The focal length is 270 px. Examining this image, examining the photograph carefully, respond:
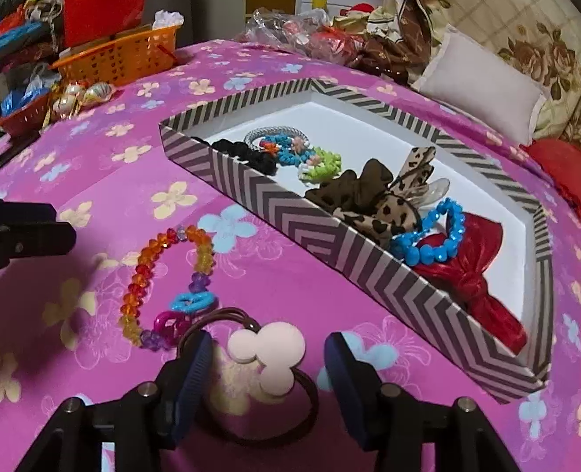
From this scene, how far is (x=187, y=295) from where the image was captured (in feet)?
0.426

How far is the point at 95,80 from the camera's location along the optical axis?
39.1 cm

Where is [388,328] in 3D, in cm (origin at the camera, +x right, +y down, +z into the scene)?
(5.4, 4.9, 13.3)

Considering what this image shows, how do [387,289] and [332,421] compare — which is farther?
[387,289]

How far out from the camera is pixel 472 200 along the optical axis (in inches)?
9.06

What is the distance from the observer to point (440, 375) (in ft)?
0.377

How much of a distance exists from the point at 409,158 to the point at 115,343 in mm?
240

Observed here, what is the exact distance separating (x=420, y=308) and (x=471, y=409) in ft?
0.209

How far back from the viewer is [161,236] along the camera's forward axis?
154 millimetres

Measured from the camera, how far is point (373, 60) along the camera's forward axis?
0.708 m

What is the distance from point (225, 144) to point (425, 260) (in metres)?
0.181

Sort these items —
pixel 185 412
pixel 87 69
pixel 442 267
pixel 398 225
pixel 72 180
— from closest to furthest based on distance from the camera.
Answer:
pixel 185 412
pixel 398 225
pixel 442 267
pixel 72 180
pixel 87 69

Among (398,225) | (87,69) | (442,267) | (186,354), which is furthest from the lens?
(87,69)

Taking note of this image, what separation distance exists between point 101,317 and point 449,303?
0.179 m

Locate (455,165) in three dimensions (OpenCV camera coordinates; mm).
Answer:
(188, -86, 260)

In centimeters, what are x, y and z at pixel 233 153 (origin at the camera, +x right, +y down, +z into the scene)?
(-4.8, -7.2, 22.1)

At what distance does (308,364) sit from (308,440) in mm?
37

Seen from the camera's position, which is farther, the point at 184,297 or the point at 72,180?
the point at 72,180

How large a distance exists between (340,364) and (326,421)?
3.4 centimetres

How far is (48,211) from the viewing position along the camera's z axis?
12.7cm

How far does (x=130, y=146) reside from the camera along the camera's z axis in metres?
0.246

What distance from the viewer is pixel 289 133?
257 mm
